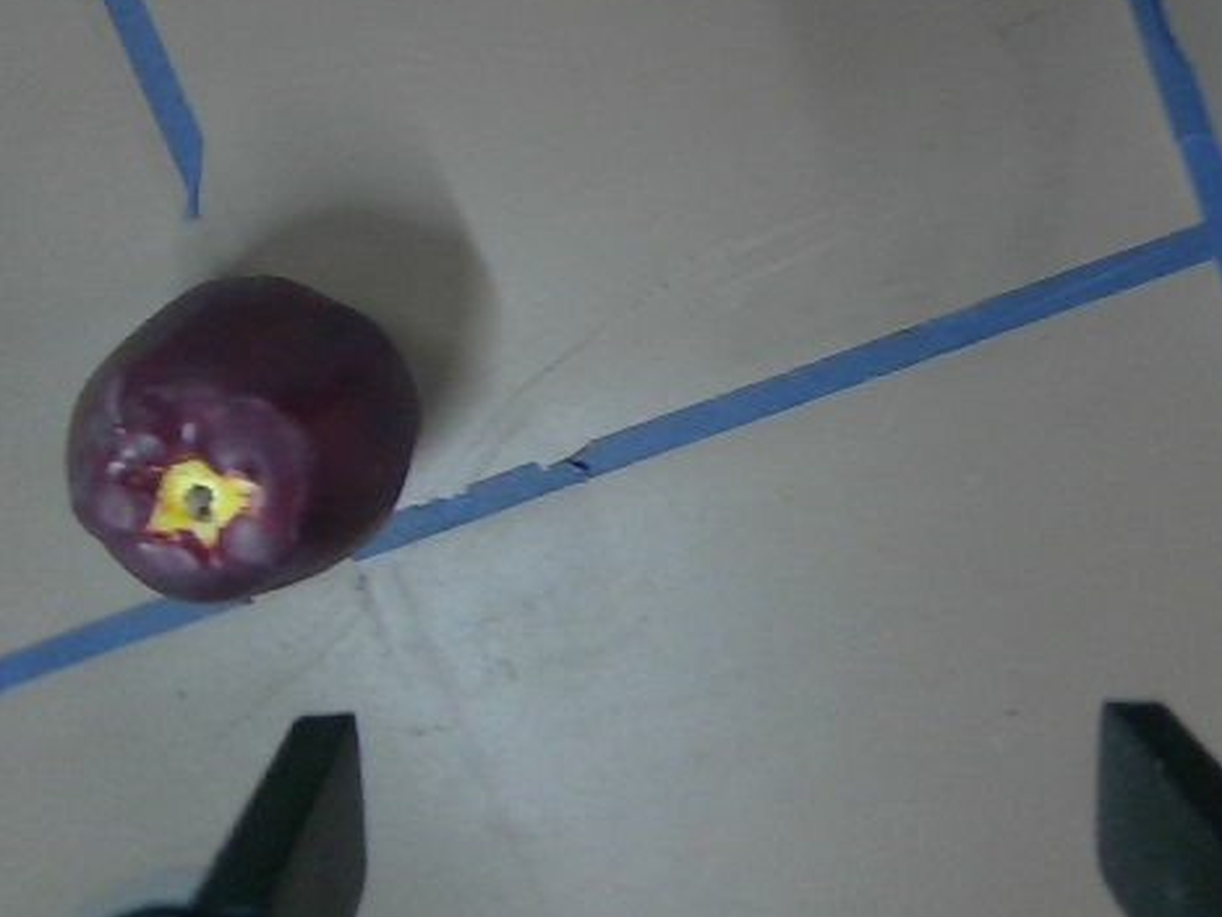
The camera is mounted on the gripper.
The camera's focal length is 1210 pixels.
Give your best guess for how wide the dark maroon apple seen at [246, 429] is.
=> Best guess: 7.9 cm.
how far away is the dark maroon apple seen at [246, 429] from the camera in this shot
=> The depth is 25.5 cm.
